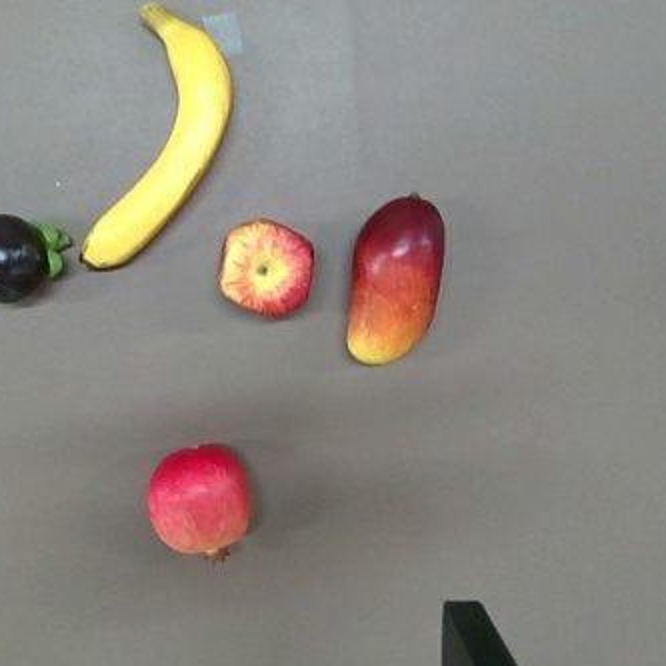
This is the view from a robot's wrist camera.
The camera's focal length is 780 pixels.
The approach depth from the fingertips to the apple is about 36 centimeters.
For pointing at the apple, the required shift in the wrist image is up.
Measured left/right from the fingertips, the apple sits 1 centimeter right.
